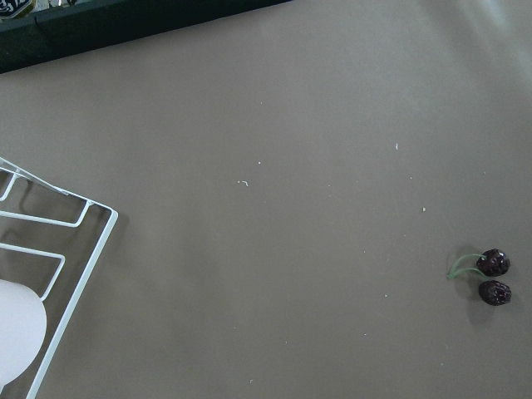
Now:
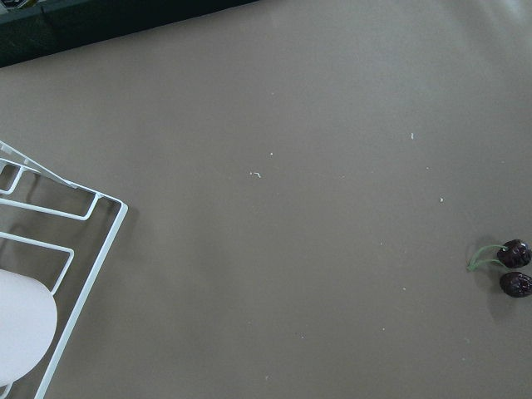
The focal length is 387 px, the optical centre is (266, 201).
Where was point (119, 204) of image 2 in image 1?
[109, 211]
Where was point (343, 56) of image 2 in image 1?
[331, 67]
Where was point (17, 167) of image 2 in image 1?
[10, 174]
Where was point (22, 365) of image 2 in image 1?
[12, 370]
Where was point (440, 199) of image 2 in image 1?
[423, 209]
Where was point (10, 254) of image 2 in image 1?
[2, 262]
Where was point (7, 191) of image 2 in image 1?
[0, 198]
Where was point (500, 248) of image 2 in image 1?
[479, 258]
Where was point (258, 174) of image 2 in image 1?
[245, 183]
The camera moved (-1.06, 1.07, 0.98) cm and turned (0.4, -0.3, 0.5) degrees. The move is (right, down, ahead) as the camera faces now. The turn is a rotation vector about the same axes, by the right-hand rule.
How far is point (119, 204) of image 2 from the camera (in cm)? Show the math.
Same point in image 1: (109, 211)
Lens distortion: small
Corrected for the turn = (109, 211) rotated by (-0.4, 0.3, -0.5) degrees = (111, 215)
Disparity in y = 215 - 204 = 11 px
Pixels from centre = 215 - 201 = 14 px
Depth = (focal length * move down - pixels from centre * move ahead) / disparity = (387 * 1.07 - 14 * 0.98) / 11 = (414.09 - 13.72) / 11 = 400.37 / 11 = 36.4 cm
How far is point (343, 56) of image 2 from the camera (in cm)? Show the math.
Same point in image 1: (331, 67)
Lens distortion: small
Corrected for the turn = (331, 67) rotated by (-0.4, 0.3, -0.5) degrees = (332, 69)
Disparity in y = 69 - 56 = 13 px
Pixels from centre = 69 - 201 = -132 px
Depth = (focal length * move down - pixels from centre * move ahead) / disparity = (387 * 1.07 - (-132) * 0.98) / 13 = (414.09 - (-129.36)) / 13 = 543.45 / 13 = 41.8 cm
